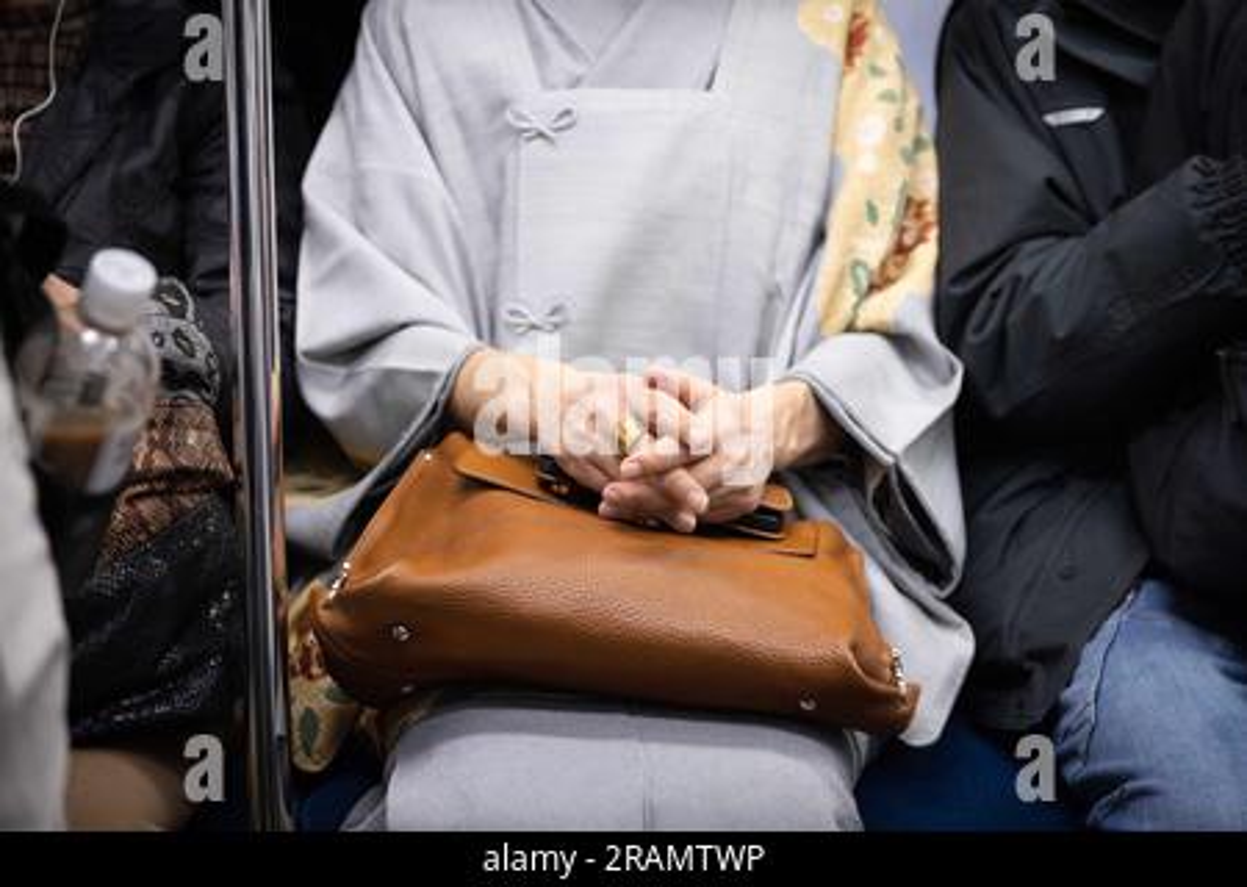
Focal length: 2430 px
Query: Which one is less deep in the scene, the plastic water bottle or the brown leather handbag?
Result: the plastic water bottle
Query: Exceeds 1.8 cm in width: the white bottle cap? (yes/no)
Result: yes
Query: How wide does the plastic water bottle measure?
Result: approximately 7 cm
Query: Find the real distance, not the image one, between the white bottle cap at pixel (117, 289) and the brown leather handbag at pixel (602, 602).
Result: approximately 40 cm
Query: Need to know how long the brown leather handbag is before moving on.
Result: approximately 34 cm
